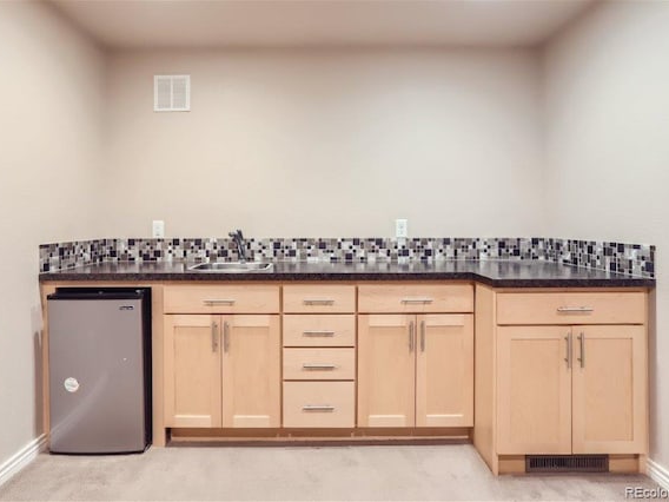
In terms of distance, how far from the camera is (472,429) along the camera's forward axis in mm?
2480

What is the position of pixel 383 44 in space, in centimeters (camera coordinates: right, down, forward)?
(30, -129, 298)

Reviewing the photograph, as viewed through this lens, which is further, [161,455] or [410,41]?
[410,41]

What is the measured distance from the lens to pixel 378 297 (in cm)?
240

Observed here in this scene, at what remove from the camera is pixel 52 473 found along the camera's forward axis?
7.00 feet

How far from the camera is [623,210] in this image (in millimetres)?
2281

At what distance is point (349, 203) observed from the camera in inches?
119

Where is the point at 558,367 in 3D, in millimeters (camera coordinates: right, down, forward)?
(986, 510, 2115)

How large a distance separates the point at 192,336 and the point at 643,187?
222 cm

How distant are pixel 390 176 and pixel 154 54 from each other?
1683 millimetres

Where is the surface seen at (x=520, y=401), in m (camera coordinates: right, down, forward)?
(0.82, 0.66, 2.12)

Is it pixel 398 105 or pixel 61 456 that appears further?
pixel 398 105

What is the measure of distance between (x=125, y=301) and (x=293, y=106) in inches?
61.8

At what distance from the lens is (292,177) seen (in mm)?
3012

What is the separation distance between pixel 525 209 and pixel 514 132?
1.62 feet

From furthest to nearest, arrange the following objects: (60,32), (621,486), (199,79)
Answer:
(199,79), (60,32), (621,486)

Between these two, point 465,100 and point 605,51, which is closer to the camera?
point 605,51

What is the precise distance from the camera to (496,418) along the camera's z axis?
83.5 inches

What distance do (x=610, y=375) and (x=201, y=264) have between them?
2219mm

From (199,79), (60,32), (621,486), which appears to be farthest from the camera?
(199,79)

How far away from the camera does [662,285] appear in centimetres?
205

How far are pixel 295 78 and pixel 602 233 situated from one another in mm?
1979

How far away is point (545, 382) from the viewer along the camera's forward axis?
2116 mm
